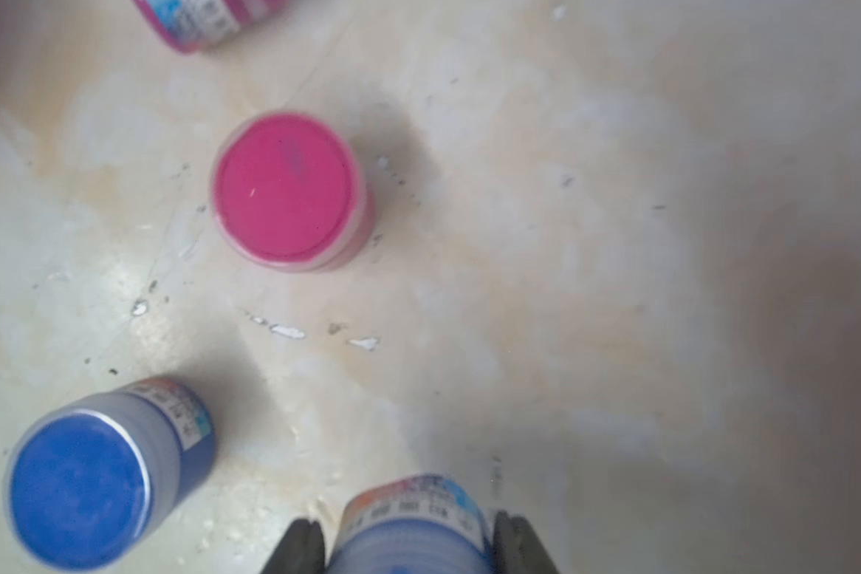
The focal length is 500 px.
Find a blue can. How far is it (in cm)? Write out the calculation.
Location: (111, 461)
Edge pixels: (60, 410), (156, 528)
Apparent size = sqrt((156 - 60)^2 + (528 - 410)^2) = 152 px
Real size: about 3.0 cm
Distance from the camera = focal length * real size / apparent size = 500 * 3.0 / 152 = 9.9 cm
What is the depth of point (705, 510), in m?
0.130
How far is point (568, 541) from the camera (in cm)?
13.1
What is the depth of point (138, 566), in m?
0.134
